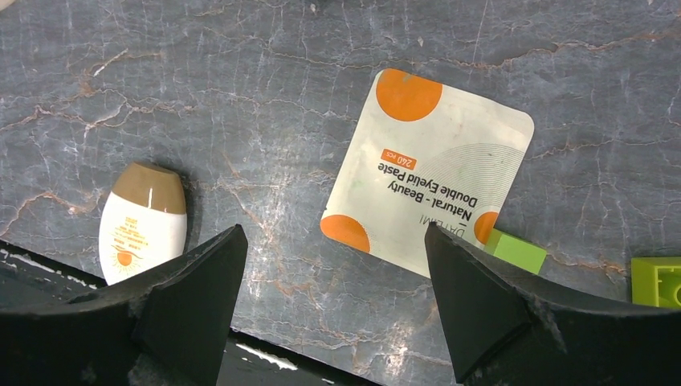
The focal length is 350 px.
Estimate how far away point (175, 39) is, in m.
0.242
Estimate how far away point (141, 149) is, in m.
0.251
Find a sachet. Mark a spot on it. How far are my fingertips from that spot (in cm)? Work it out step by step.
Where the fingertips would meet: at (335, 233), depth: about 15.0 cm
Sachet: at (426, 173), depth: about 21.2 cm
Forward = object depth - fingertip depth = 21.2 - 15.0 = 6.2 cm
Right of the fingertips: about 5.5 cm
Down from the fingertips: about -2.9 cm
Straight-line distance = sqrt(forward^2 + right^2 + down^2) = sqrt(6.2^2 + 5.5^2 + (-2.9)^2) = 8.8 cm
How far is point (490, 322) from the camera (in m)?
0.087
